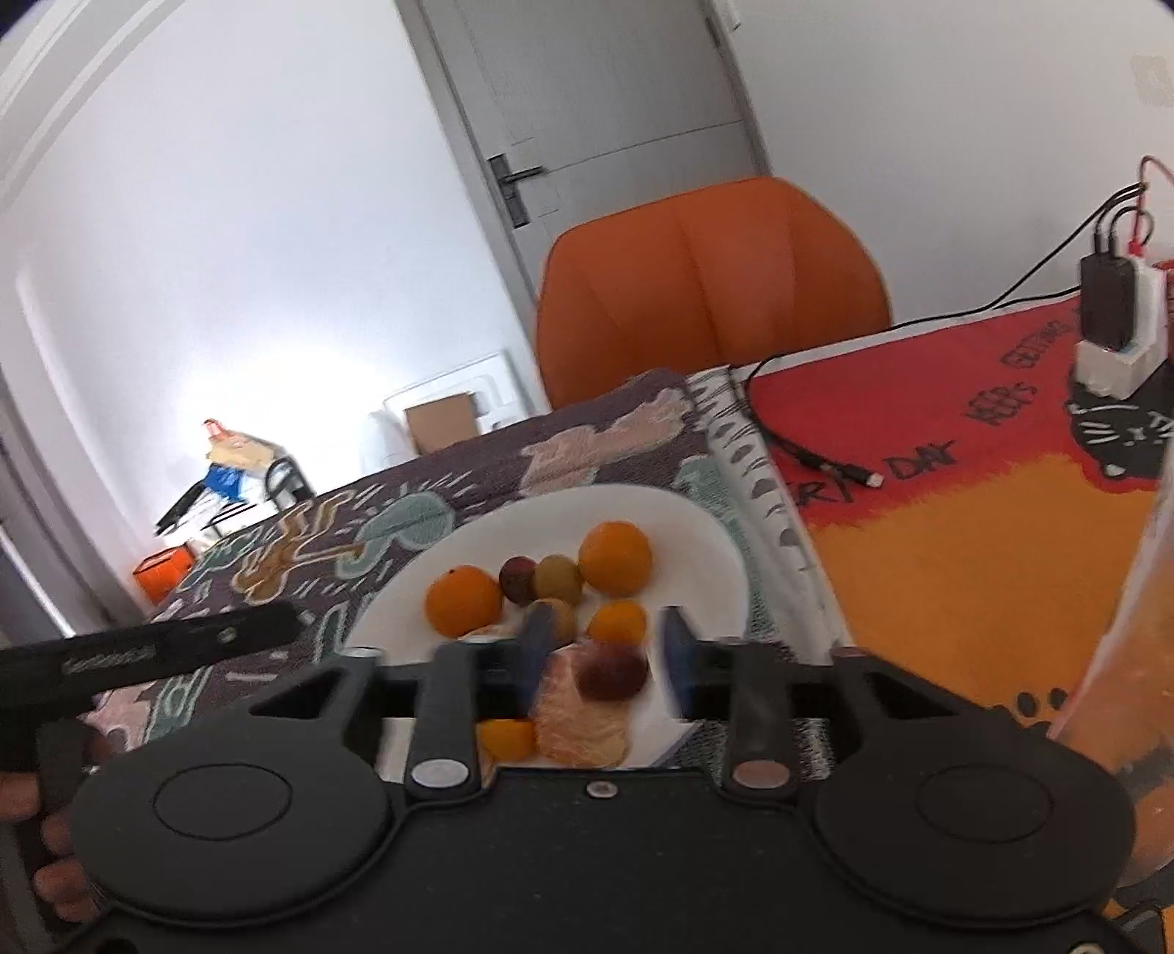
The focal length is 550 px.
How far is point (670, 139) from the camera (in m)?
1.377
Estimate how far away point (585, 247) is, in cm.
69.9
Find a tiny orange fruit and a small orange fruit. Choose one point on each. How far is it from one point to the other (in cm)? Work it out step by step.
Tiny orange fruit: pixel (621, 621), depth ≈ 23.8 cm
Small orange fruit: pixel (462, 601), depth ≈ 27.3 cm
Difference across the image ≈ 8.1 cm
Depth difference = 27.3 − 23.8 = 3.5 cm
Total distance = √(difference across the image² + depth difference²) = √(8.1² + 3.5²) = 8.8 cm
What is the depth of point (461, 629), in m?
0.272
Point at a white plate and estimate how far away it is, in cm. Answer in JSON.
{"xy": [698, 571], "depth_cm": 24.0}
